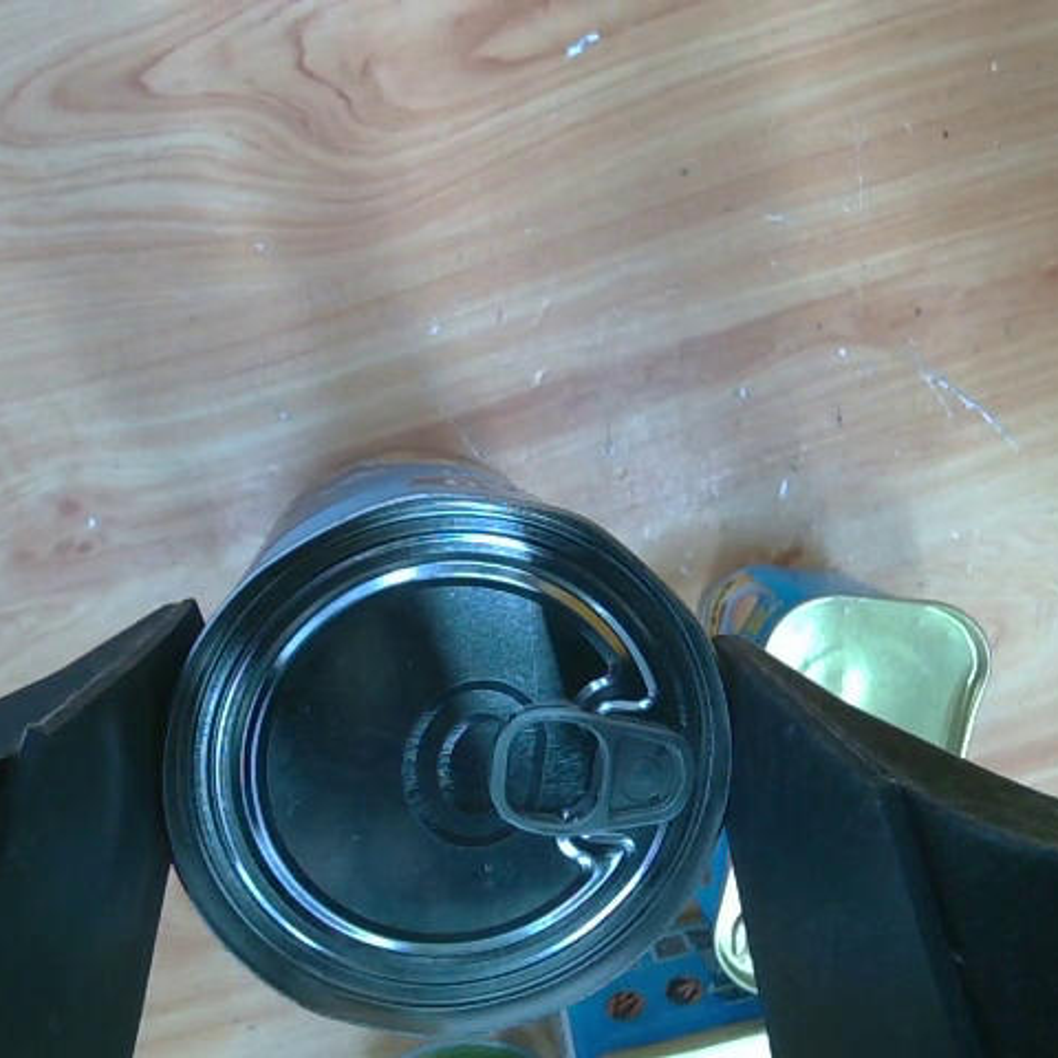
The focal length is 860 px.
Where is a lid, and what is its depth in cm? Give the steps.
Pixel: (446, 787)
Edges: (168, 765), (726, 765)
Apparent size = 726 - 168 = 558 px
Actual size ≈ 7.8 cm
Distance = focal length × actual size / apparent size = 860 × 7.8 / 558 = 12.0 cm
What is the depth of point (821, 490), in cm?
23.9
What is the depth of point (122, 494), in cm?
22.9
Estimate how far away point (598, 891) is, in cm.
12.6
